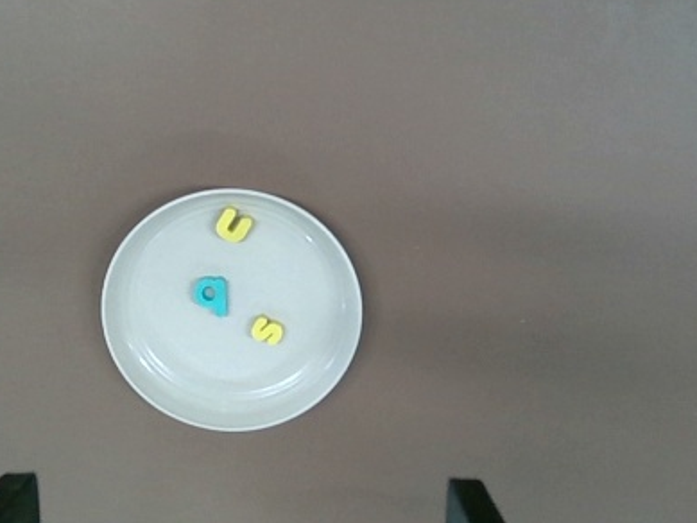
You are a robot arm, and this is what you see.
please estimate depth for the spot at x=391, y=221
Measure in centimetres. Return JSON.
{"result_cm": 54.2}
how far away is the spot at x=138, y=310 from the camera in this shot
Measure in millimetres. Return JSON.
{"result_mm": 540}
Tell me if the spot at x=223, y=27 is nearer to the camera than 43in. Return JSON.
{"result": true}
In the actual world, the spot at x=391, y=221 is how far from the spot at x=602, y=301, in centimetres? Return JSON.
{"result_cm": 18.7}
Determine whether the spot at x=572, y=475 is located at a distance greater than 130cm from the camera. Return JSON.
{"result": false}
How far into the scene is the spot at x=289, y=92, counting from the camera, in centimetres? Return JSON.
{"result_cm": 50.5}
